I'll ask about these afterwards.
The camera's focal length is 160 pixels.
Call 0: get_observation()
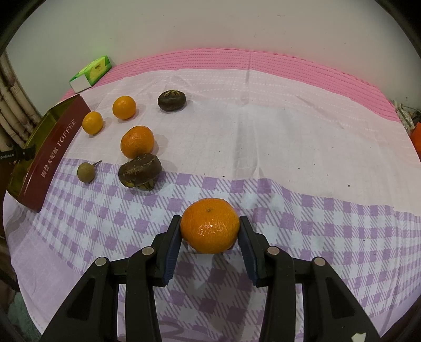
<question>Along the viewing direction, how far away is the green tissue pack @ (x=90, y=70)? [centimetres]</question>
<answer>30.6 cm.</answer>
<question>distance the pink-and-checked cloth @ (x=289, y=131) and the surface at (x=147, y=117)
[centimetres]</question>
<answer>18.7 cm.</answer>
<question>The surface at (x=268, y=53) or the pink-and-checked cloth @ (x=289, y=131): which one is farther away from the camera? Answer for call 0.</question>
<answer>The surface at (x=268, y=53).</answer>
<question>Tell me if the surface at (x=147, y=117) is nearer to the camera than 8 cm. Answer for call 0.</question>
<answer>No.</answer>
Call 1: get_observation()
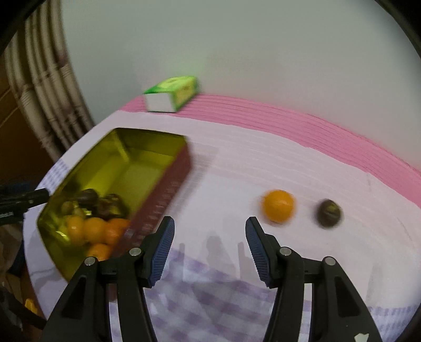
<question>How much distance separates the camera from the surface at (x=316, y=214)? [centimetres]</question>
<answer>17.0 cm.</answer>
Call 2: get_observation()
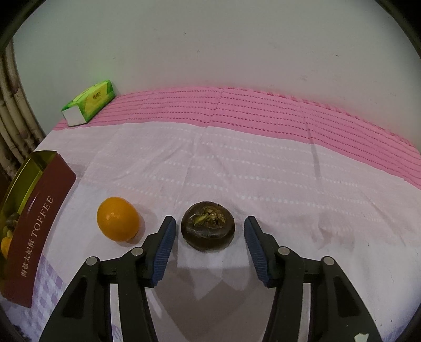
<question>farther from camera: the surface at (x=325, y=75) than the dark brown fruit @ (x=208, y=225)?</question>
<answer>Yes.</answer>
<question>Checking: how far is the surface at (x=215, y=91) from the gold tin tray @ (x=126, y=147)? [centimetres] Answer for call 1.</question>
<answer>28.7 cm.</answer>
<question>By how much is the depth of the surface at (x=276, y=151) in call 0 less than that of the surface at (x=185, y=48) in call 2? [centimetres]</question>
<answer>8.4 cm.</answer>
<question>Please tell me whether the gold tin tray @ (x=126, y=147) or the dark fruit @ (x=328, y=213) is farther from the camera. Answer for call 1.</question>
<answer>The gold tin tray.</answer>
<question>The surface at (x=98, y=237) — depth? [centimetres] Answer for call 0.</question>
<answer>12.7 cm.</answer>
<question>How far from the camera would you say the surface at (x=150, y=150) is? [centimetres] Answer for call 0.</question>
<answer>16.0 cm.</answer>
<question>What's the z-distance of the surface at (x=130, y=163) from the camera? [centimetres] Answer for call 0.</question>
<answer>13.1 cm.</answer>
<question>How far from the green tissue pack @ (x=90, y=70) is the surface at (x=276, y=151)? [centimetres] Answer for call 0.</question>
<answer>54.3 cm.</answer>
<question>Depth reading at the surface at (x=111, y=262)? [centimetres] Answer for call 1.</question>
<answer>6.8 cm.</answer>
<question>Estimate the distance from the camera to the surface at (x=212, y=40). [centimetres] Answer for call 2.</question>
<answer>22.0 cm.</answer>
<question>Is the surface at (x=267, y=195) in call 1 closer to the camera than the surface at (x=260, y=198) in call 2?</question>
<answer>No.</answer>
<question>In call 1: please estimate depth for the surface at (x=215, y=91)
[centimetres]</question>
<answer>41.1 cm.</answer>
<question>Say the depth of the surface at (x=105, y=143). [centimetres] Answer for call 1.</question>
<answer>25.0 cm.</answer>
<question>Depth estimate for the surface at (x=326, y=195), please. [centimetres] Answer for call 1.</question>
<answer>18.5 cm.</answer>
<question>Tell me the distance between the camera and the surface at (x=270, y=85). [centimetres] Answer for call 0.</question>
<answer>22.0 cm.</answer>
